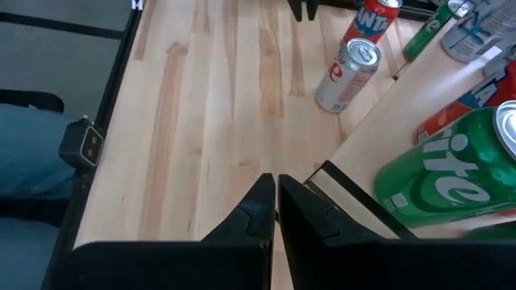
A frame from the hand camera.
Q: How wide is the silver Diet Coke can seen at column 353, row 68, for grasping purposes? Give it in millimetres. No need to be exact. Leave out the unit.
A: 59
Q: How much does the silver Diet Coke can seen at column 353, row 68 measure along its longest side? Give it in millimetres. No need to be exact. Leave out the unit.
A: 126
